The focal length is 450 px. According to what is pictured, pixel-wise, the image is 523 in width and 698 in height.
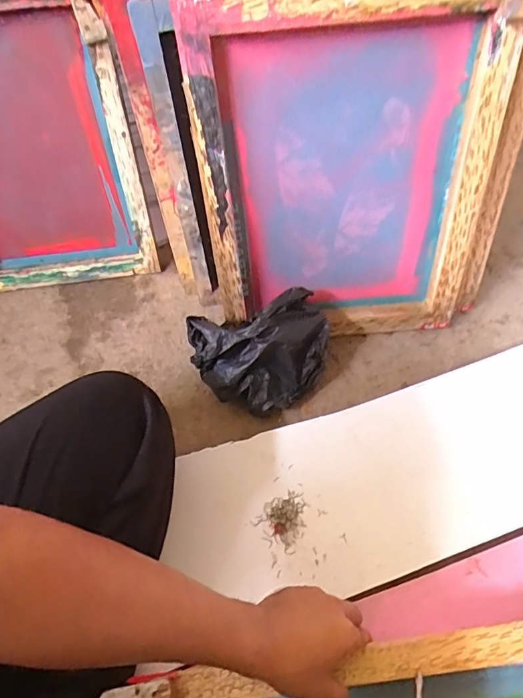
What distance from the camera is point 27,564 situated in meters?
0.295

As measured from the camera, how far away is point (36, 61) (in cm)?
67.9

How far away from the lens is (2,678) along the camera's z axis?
40.8cm

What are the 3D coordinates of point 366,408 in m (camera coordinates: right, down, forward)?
(0.157, 0.088, 0.675)

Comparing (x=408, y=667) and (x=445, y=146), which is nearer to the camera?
(x=408, y=667)

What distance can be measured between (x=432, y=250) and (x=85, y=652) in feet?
2.121

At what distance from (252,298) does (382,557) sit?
0.419 meters

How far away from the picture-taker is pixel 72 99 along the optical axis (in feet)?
2.493

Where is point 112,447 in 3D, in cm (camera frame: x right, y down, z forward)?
(-16.4, 10.8, 49.5)

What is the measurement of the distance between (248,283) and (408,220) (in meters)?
0.257

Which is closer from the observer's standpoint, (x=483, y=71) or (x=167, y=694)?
(x=167, y=694)

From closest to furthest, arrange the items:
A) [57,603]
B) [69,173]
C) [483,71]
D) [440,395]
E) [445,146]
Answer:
[57,603]
[483,71]
[445,146]
[440,395]
[69,173]

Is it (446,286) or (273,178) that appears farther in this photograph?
(446,286)

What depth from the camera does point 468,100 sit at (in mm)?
530

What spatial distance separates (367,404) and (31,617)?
0.501 m

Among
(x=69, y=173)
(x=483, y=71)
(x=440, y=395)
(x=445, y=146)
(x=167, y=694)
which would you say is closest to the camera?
(x=167, y=694)

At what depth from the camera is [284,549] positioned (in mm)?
560

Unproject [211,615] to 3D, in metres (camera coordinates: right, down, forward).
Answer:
(-0.041, 0.221, 0.376)

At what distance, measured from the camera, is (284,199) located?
633mm

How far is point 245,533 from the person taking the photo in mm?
574

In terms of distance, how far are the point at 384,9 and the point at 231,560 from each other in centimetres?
63.1

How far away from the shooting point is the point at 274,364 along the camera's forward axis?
66.0 cm

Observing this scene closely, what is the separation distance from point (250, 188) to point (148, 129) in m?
0.165
